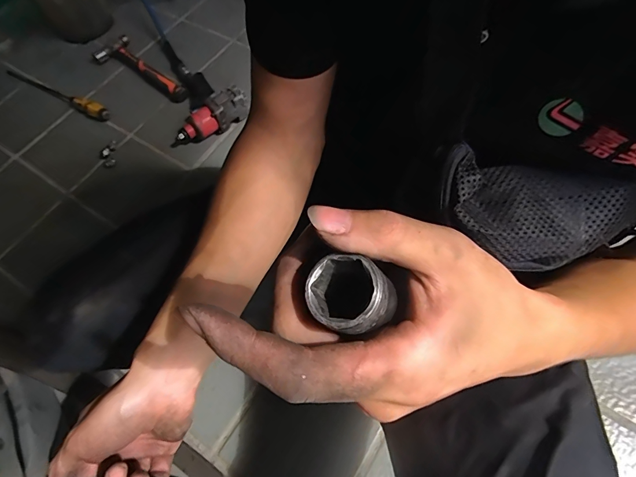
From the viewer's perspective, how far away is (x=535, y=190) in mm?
246

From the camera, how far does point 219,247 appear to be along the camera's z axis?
0.299m

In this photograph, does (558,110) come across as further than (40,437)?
No

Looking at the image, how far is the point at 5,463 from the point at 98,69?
1.042 m

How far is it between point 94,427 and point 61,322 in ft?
0.546

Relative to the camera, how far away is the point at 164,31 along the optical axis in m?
1.038

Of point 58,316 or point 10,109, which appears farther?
point 10,109

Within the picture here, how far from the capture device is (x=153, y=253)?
37.2 centimetres

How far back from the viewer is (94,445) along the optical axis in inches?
9.70

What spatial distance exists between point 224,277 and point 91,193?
2.267 ft

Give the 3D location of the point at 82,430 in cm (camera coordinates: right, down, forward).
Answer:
(-16.4, 13.4, 24.5)

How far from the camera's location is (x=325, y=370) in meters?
0.115

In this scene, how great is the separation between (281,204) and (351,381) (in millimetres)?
222

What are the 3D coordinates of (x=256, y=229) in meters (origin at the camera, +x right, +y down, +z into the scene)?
(-0.052, -0.007, 0.308)

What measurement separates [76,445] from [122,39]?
1.102 metres

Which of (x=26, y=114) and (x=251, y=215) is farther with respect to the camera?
(x=26, y=114)

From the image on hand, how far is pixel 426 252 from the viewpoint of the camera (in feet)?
0.460

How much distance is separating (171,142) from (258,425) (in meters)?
0.670

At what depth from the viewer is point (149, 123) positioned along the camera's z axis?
2.975 feet

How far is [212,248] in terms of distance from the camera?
29.9cm

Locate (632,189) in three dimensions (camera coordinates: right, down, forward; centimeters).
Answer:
(18.6, -2.9, 23.4)

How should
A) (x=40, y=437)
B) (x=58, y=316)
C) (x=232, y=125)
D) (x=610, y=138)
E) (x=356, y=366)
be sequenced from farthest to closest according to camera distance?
(x=232, y=125) > (x=58, y=316) > (x=40, y=437) > (x=610, y=138) > (x=356, y=366)

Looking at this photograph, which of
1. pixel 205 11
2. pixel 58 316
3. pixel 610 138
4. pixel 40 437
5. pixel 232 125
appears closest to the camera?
pixel 610 138
